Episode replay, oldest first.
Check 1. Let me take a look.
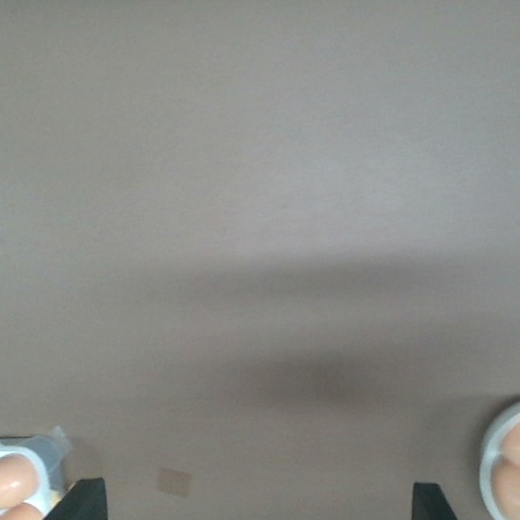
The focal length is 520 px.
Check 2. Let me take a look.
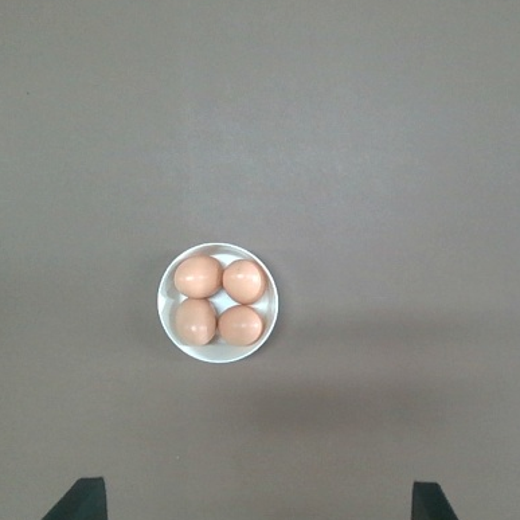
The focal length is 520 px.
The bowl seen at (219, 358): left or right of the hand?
left
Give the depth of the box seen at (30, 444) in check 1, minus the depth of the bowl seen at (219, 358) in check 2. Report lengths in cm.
-7.3
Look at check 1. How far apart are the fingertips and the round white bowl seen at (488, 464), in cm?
28.9
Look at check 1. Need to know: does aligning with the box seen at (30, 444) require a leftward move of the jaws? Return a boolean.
True
